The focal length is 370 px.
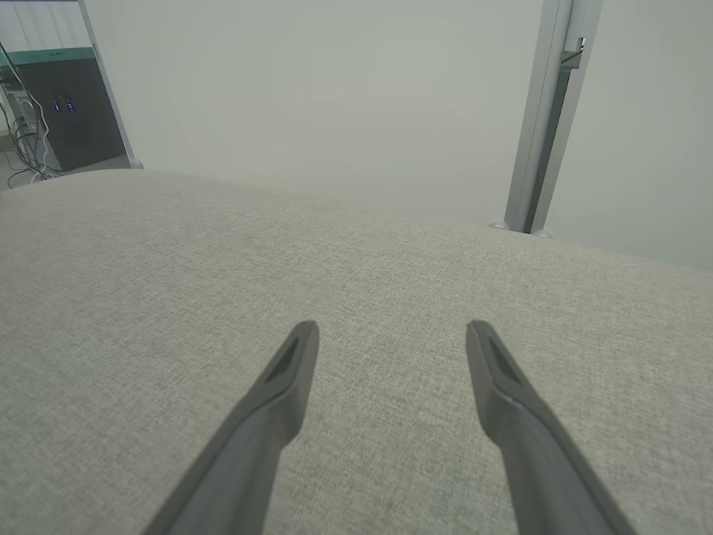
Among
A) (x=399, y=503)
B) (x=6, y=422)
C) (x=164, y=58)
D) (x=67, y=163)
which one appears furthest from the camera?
(x=67, y=163)

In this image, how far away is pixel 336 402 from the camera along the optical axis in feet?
0.431

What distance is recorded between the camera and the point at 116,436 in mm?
125

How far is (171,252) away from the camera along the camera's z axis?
244 millimetres

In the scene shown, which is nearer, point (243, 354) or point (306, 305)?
point (243, 354)

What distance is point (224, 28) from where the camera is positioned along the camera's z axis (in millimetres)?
709

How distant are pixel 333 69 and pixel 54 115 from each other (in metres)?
1.819

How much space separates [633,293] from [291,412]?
211 millimetres

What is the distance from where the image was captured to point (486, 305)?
0.183 metres

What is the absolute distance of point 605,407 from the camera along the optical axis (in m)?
0.123

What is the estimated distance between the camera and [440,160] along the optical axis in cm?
61.2

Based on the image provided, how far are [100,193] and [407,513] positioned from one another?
41.5 centimetres

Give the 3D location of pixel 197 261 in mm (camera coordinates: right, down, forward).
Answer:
(-97, -3, 231)

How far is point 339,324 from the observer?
170 mm

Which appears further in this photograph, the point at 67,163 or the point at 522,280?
the point at 67,163

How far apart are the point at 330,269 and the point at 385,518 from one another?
0.469 feet

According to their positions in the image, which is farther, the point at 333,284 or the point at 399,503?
the point at 333,284

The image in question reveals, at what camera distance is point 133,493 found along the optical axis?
0.352 feet

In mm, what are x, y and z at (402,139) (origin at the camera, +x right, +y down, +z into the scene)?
(77, -214, 630)

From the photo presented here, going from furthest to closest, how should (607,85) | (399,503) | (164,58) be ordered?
(164,58), (607,85), (399,503)

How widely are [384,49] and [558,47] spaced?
249 mm

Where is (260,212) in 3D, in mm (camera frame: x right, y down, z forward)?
(-79, -44, 314)

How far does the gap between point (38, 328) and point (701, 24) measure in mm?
647
